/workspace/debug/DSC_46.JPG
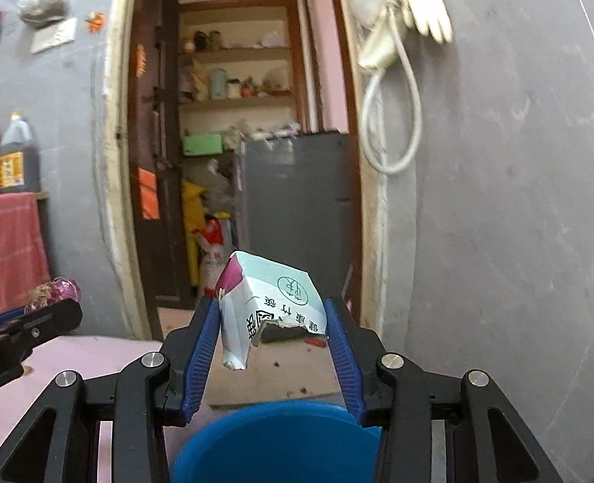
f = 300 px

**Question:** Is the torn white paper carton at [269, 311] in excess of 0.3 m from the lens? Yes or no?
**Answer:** no

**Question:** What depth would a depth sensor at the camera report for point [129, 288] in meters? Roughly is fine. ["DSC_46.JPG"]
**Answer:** That's 0.74 m.

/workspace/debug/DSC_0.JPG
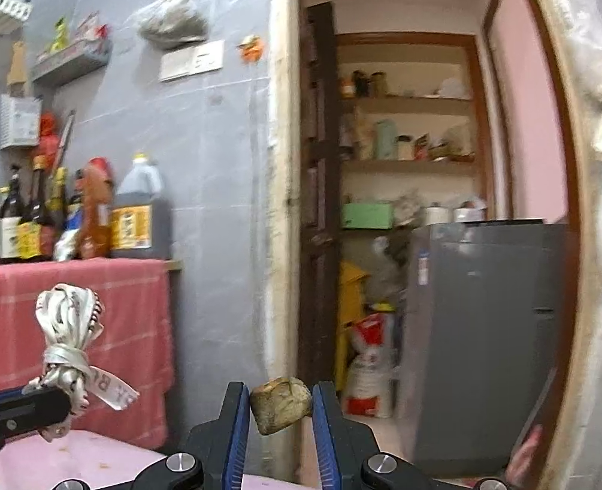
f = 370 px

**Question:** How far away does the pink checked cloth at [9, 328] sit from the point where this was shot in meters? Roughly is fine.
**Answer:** It's about 0.36 m away.

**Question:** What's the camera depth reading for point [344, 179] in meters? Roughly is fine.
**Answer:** It's about 2.06 m away.

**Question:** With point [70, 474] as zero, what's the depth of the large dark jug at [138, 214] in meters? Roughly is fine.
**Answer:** The large dark jug at [138, 214] sits 0.44 m further back.

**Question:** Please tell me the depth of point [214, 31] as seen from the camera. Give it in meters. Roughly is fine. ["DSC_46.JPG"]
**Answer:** Roughly 1.72 m from the viewpoint.

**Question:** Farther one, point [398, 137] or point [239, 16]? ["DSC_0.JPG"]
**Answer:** That's point [398, 137].

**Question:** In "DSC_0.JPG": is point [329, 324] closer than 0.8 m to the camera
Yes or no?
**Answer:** no

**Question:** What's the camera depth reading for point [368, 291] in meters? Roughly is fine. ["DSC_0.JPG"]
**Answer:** About 1.73 m.

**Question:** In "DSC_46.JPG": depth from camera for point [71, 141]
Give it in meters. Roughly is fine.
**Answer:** Roughly 0.62 m from the viewpoint.

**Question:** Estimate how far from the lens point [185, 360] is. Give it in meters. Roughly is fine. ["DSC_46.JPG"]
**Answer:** The depth is 0.08 m.

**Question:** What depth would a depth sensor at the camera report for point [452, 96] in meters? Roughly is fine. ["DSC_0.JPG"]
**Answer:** Estimated at 1.86 m.

